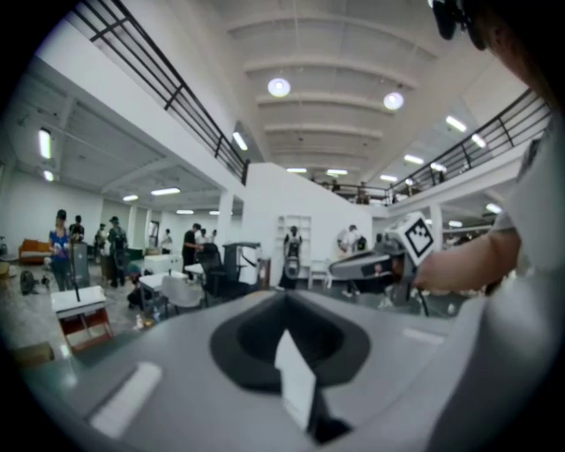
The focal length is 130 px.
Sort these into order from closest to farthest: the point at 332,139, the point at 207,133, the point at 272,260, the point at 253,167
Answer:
the point at 207,133 < the point at 272,260 < the point at 253,167 < the point at 332,139

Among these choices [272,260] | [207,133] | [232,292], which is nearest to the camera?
[232,292]

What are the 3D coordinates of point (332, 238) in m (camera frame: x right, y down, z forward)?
(1.329, 0.338, 3.572)

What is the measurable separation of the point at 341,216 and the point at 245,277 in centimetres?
295.7

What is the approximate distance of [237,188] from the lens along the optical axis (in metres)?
3.498

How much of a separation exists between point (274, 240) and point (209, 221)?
13.149 feet

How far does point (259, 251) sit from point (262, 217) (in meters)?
0.987

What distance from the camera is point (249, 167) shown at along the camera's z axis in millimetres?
4169

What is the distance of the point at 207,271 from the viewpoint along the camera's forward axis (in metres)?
1.740

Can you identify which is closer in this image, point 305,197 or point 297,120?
point 305,197

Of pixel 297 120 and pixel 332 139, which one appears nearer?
pixel 297 120

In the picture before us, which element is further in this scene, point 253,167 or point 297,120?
point 297,120

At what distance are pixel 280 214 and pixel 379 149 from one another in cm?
598.6

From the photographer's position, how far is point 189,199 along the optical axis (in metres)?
4.690

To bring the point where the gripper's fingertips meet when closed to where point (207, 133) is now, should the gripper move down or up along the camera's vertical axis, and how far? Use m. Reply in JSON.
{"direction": "up", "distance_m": 1.987}

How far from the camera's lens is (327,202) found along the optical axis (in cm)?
373.1

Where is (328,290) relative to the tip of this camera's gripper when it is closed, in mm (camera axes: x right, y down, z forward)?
(1053, 1487, 2817)

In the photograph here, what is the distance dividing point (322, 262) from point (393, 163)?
6.813m

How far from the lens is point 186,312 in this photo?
1.533 meters

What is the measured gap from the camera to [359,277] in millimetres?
204

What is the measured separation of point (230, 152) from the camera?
10.829 ft

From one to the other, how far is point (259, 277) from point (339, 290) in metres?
1.971

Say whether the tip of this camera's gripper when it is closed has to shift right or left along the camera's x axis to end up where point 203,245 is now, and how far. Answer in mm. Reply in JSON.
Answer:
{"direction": "left", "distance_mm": 1256}

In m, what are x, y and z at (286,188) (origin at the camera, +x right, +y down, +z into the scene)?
(0.060, -1.145, 3.900)

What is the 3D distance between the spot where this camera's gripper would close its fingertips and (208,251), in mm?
2250

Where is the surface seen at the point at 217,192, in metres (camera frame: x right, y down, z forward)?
(-2.010, -1.018, 3.706)

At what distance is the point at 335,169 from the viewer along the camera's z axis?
7.916 metres
